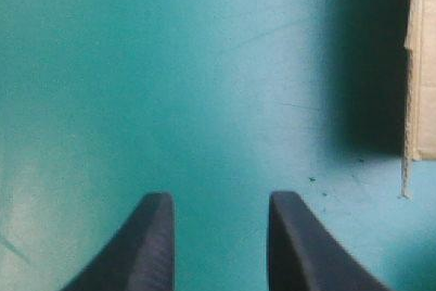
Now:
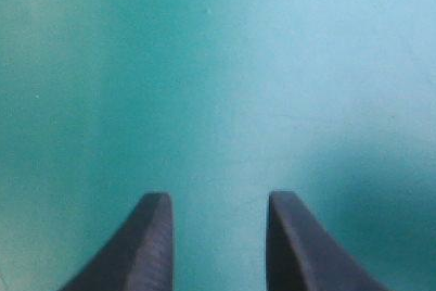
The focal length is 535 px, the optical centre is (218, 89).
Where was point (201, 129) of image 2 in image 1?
[128, 1]
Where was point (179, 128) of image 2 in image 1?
[105, 3]
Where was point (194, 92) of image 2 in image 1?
out of view
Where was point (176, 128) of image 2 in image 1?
[101, 4]
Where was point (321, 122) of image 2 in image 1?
out of view
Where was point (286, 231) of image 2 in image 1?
on the gripper
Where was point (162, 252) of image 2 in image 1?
on the gripper
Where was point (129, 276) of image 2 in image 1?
on the gripper
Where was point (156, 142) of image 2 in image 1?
[83, 22]
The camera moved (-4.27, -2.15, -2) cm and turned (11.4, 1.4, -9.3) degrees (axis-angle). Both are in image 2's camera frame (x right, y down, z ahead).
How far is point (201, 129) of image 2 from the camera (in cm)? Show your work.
Match in image 1: (128, 1)
Lens distortion: small
Corrected for the turn = (128, 1) rotated by (-11.4, -1.4, 9.3) degrees = (123, 93)
Disparity in x = 123 - 201 = -78 px
Pixels from centre = 123 - 218 = -95 px
Depth = (focal length * move right - pixels from centre * move ahead) / disparity = (535 * (-4.27) - (-95) * (-2)) / (-78) = (-2284.45 - 190) / (-78) = -2474.45 / (-78) = 31.7 cm
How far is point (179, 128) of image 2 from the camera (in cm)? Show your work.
Match in image 1: (105, 3)
Lens distortion: small
Corrected for the turn = (105, 3) rotated by (-11.4, -1.4, 9.3) degrees = (100, 92)
Disparity in x = 100 - 179 = -79 px
Pixels from centre = 100 - 218 = -118 px
Depth = (focal length * move right - pixels from centre * move ahead) / disparity = (535 * (-4.27) - (-118) * (-2)) / (-79) = (-2284.45 - 236) / (-79) = -2520.45 / (-79) = 31.9 cm
